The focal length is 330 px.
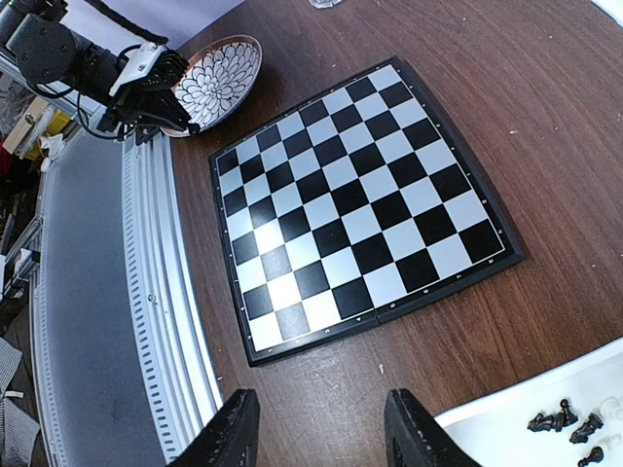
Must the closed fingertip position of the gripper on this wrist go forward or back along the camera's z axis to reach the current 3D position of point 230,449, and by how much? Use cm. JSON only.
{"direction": "back", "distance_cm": 2.6}

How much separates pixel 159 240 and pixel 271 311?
0.742 ft

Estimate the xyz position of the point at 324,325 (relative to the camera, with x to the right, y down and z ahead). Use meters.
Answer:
(0.007, 0.087, 0.297)

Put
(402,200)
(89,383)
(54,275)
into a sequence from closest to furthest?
(402,200) < (89,383) < (54,275)

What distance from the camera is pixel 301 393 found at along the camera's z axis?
30.0 centimetres

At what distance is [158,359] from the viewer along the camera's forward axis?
37.7 centimetres

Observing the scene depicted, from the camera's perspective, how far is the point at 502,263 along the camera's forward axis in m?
0.252

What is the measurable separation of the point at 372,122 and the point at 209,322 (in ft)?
0.964

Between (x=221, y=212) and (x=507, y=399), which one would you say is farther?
(x=221, y=212)

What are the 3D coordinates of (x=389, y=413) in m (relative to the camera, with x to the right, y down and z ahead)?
(0.022, 0.055, 0.089)

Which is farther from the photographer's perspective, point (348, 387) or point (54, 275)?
point (54, 275)

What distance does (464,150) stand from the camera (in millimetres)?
294

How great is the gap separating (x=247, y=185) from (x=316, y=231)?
0.112 m

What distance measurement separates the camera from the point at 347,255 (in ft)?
1.014

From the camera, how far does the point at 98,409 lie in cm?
39.9

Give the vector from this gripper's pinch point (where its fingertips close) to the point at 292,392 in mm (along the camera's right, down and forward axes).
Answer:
(-26, 107, 211)

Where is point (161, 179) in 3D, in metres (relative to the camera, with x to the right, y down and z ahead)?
(-0.246, -0.082, 0.480)

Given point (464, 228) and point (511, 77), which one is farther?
point (511, 77)

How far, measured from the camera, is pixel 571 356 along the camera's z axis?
21.4 cm

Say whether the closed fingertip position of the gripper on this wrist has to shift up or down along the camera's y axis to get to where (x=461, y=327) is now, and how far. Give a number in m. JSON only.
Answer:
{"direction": "down", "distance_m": 0.030}

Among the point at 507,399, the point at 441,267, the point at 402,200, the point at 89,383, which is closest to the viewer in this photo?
the point at 507,399

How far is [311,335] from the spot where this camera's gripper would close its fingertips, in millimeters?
211

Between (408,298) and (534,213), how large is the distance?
147mm

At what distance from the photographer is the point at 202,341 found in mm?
361

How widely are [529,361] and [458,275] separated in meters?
0.103

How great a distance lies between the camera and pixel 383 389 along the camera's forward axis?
27.2 centimetres

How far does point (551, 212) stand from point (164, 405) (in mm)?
492
